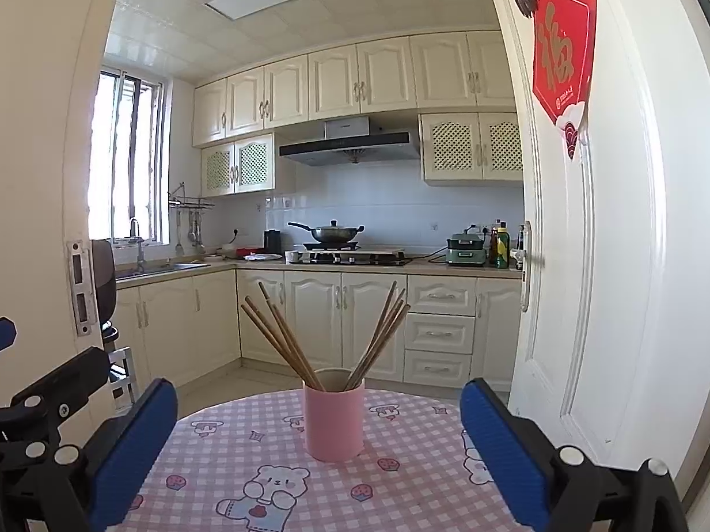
Input: Find the true width of the tall pink cylindrical holder. (in cm) A rough figure will do. Tell me briefly.
Output: Maybe 8cm.
